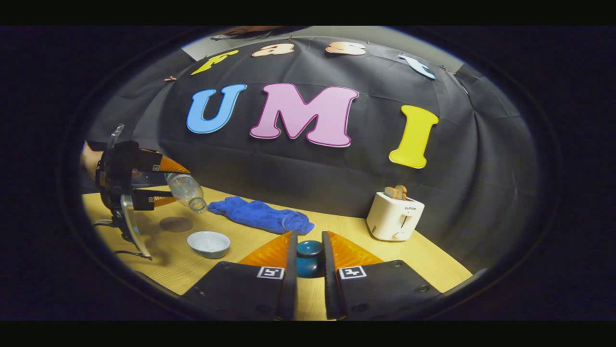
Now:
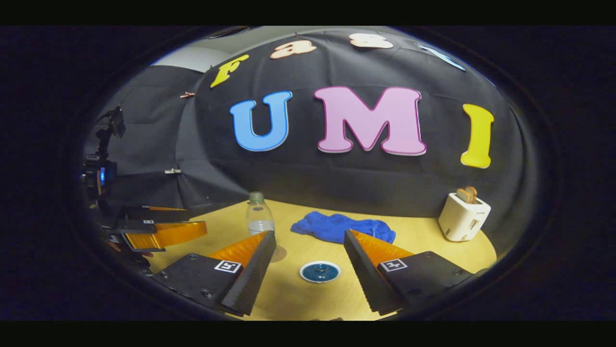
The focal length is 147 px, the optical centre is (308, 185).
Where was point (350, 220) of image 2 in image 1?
[268, 208]
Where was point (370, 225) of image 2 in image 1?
[287, 214]
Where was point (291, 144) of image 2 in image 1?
[229, 129]
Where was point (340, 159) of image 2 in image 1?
[266, 146]
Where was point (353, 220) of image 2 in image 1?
[272, 208]
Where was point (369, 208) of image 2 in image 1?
[294, 200]
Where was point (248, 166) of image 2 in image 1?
[190, 147]
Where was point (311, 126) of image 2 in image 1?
[251, 115]
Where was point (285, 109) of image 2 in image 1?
[235, 99]
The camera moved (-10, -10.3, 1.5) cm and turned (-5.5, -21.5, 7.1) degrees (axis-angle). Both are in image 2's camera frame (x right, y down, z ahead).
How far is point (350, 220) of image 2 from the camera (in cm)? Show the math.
In image 1: (268, 208)
Lens distortion: too large to triangulate
Depth by eye ≈ 54.5 cm
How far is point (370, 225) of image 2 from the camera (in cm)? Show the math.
In image 1: (287, 214)
Lens distortion: too large to triangulate
Depth by eye ≈ 50.3 cm
